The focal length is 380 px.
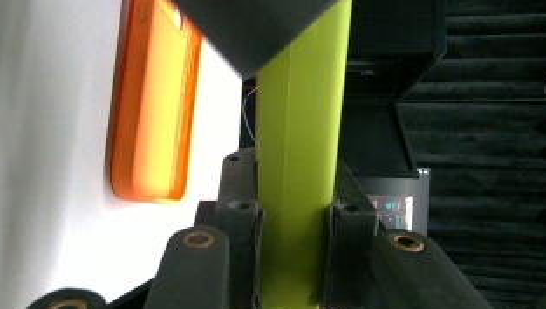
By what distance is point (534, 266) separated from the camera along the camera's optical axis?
2.227m

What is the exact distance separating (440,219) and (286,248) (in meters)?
2.428

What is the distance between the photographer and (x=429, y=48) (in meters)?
1.395

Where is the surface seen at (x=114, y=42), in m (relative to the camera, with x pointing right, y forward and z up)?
(-0.071, 0.163, 0.050)

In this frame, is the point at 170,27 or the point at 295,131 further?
the point at 170,27

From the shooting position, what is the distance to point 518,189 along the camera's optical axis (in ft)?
7.389

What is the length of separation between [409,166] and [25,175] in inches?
70.76

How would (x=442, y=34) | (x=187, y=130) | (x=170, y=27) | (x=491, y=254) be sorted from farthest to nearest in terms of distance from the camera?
(x=491, y=254) → (x=442, y=34) → (x=187, y=130) → (x=170, y=27)

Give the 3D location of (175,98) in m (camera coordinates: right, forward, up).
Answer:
(-0.060, 0.228, 0.034)

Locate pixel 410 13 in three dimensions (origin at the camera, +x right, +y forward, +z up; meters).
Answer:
(0.502, 1.429, 0.519)

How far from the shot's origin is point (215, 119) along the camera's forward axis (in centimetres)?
32.8

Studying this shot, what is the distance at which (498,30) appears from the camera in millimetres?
2314

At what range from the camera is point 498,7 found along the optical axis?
7.632 ft

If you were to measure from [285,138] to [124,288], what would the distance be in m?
0.147

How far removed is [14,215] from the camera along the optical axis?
0.109 meters

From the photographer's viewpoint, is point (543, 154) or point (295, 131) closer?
point (295, 131)

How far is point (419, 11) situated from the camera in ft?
4.676

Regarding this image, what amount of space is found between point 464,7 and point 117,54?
2623 millimetres

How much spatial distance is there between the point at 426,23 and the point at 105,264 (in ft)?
4.899

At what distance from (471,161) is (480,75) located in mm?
504

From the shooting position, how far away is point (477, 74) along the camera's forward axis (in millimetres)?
2309

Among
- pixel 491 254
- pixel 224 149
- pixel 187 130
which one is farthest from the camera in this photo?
pixel 491 254

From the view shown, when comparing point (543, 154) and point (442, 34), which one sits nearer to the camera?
point (442, 34)
